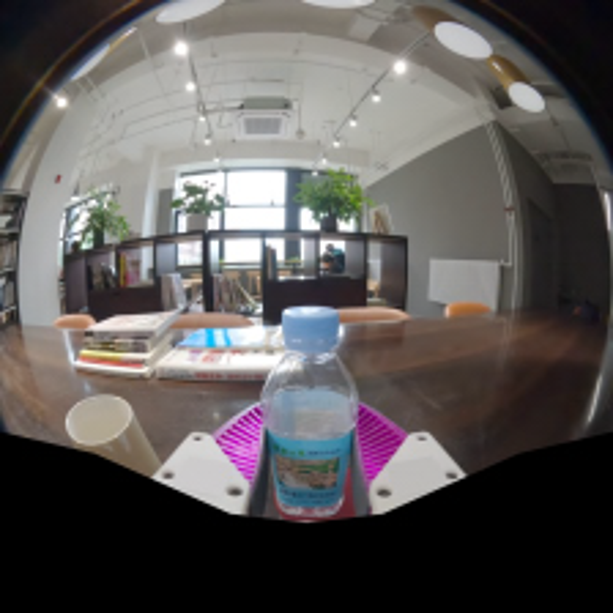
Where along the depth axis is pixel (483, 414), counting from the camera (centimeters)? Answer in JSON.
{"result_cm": 24.6}
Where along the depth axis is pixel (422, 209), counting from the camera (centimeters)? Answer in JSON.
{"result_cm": 368.2}
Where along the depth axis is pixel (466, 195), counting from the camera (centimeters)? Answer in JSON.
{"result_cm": 262.4}
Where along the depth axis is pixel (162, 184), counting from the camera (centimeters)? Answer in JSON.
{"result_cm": 479.3}
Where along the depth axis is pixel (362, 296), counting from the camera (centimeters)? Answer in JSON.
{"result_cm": 168.9}
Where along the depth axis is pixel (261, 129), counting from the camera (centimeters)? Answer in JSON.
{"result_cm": 287.9}
